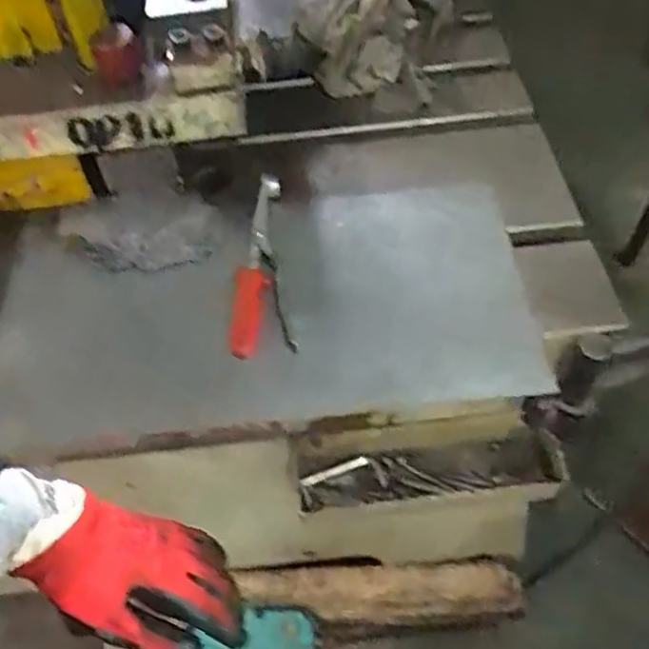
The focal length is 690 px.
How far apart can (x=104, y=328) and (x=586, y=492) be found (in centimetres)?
116.7

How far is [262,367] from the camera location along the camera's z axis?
24.83 inches

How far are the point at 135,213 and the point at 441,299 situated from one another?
309 mm

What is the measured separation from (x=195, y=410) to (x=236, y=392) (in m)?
0.044

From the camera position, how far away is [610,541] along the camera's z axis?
1447 millimetres

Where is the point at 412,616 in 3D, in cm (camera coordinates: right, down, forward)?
(16.0, 52.9, 124.7)

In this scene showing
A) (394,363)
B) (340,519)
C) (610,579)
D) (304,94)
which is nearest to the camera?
(394,363)

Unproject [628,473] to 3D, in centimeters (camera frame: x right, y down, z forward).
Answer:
(63.7, 31.2, 144.1)

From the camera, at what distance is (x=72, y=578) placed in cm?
41.9

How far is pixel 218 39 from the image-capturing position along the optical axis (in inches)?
24.50

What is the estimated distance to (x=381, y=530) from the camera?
1.097 metres

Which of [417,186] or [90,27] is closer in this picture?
[90,27]

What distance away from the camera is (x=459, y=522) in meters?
1.074

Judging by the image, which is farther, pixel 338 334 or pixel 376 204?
pixel 376 204

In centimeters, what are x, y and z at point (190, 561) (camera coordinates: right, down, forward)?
(-9.1, 16.1, 46.7)

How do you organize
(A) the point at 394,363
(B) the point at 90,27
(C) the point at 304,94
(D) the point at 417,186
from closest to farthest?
(A) the point at 394,363 < (B) the point at 90,27 < (D) the point at 417,186 < (C) the point at 304,94

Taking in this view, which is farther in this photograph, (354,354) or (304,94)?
(304,94)

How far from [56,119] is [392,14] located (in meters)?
0.435

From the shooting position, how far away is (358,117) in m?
0.829

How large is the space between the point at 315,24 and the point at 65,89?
31.0cm

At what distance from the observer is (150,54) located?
0.666 m

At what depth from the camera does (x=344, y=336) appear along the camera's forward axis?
2.033 ft

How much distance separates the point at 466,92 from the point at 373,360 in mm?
372
